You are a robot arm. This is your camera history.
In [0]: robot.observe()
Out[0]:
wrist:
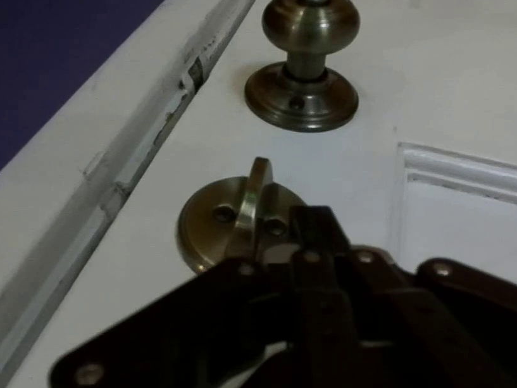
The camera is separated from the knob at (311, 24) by twenty-four centimetres.
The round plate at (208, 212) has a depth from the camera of twenty-one centimetres.
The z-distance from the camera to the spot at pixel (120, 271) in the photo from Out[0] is nineteen centimetres.
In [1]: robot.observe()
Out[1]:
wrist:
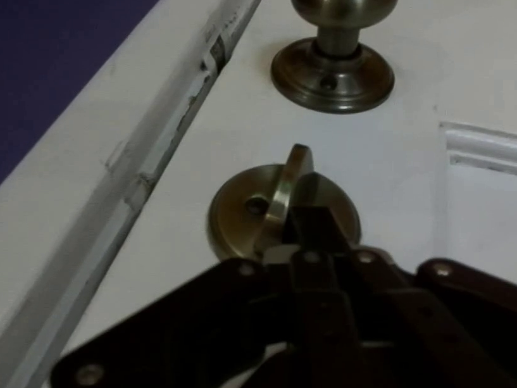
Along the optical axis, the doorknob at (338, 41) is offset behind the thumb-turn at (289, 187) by seven centimetres.
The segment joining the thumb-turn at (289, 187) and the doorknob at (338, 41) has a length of ten centimetres.
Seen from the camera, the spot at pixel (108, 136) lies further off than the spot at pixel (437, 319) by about ten centimetres.
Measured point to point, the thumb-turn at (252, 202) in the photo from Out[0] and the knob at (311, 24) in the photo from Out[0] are eleven centimetres apart.
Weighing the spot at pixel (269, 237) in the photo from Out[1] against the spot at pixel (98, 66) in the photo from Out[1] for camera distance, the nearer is the spot at pixel (269, 237) in the photo from Out[1].
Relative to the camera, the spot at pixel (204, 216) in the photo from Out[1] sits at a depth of twenty centimetres.
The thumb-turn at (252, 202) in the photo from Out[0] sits nineteen centimetres from the camera.
